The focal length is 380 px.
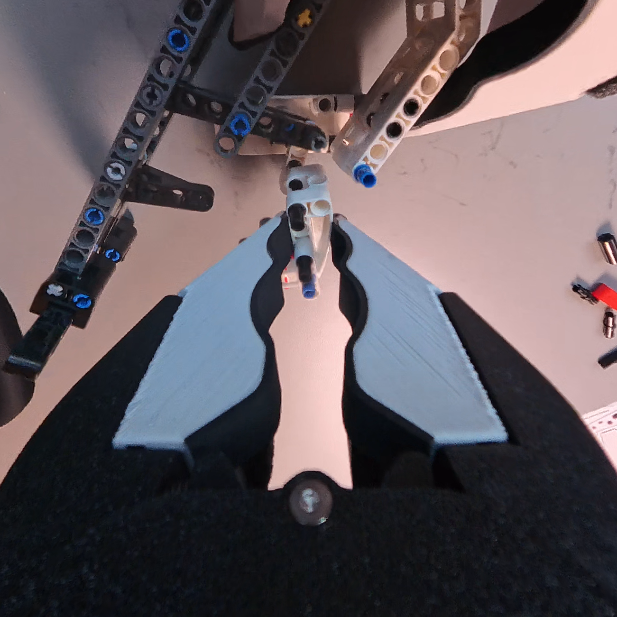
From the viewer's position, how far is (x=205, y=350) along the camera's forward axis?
8.2 centimetres

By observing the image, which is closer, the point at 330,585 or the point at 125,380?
the point at 330,585

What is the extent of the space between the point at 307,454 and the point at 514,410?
23.5cm

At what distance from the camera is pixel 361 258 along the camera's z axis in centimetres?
10.8

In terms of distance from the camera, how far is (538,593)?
4.8cm

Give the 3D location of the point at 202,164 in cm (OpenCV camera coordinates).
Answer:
(-4.9, -6.7, 17.1)

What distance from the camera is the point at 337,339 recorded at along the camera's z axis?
0.23 meters

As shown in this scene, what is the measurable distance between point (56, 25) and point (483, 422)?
0.20 m

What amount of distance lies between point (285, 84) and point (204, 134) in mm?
42

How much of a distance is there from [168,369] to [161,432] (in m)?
0.01

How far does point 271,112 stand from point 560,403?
0.347 ft

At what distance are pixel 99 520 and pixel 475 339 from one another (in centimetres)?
7.3

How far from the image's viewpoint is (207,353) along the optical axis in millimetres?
81

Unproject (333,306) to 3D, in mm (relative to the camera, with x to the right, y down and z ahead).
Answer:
(14, -3, 216)

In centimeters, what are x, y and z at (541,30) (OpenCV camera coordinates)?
(5.5, -6.5, 8.0)

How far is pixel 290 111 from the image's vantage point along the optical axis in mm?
142

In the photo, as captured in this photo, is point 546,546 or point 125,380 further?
point 125,380

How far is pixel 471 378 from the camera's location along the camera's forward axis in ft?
0.25

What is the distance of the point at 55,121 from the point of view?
159 millimetres

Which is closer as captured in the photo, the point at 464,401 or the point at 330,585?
the point at 330,585

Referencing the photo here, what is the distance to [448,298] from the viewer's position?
94mm
